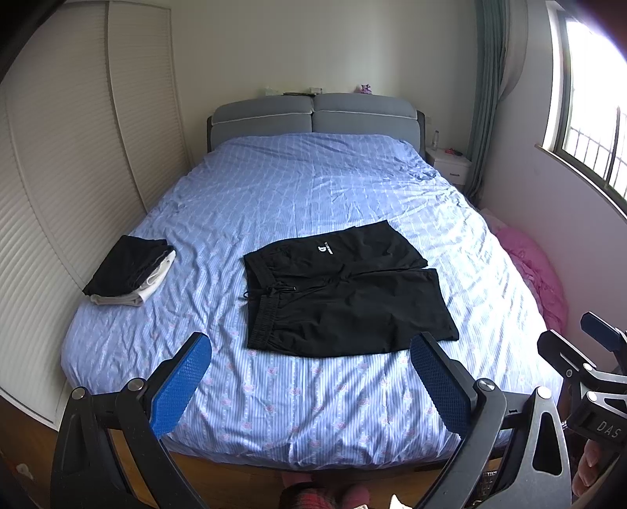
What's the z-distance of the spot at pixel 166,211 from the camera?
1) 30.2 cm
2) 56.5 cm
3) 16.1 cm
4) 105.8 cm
4
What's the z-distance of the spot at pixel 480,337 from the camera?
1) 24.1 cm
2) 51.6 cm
2
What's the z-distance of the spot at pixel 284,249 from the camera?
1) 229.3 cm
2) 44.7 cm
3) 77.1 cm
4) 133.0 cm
3
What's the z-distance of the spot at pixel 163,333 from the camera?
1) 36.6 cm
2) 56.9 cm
2
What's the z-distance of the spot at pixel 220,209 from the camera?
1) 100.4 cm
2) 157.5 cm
1
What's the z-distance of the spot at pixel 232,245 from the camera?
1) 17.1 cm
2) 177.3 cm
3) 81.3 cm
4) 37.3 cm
3
